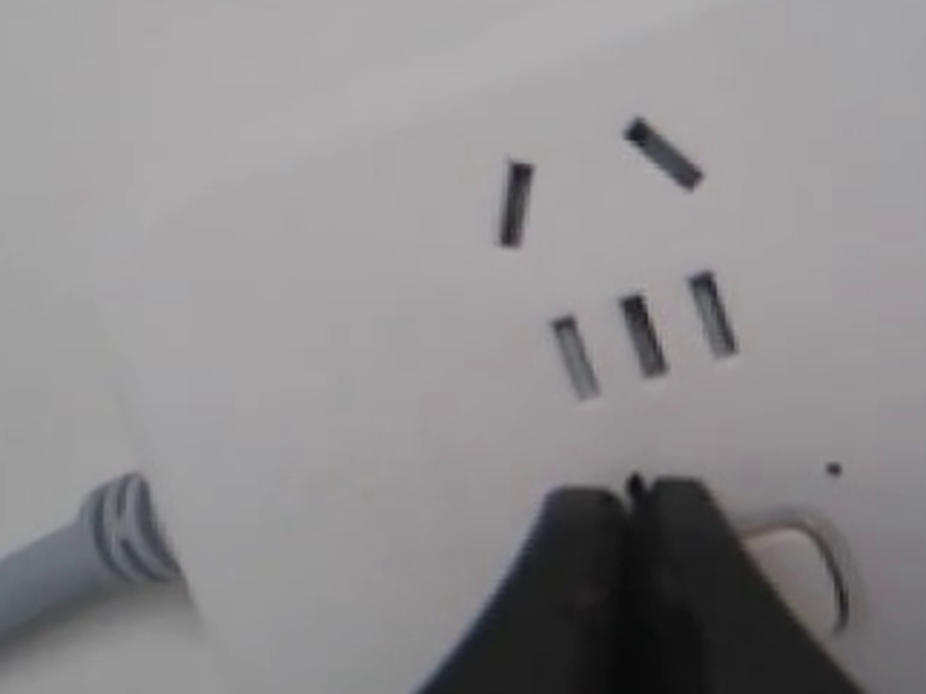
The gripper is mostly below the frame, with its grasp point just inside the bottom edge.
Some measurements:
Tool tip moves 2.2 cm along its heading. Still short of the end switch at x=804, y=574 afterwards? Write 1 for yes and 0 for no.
0
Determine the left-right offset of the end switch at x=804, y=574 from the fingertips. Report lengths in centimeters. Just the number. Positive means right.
1.7
